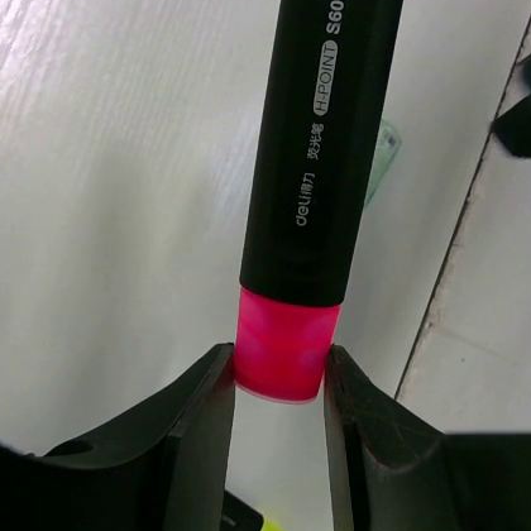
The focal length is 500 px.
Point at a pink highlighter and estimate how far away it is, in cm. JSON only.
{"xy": [334, 44], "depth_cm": 10.3}
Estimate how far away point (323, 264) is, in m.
0.123
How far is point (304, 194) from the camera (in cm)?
11.5
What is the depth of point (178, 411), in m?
0.094
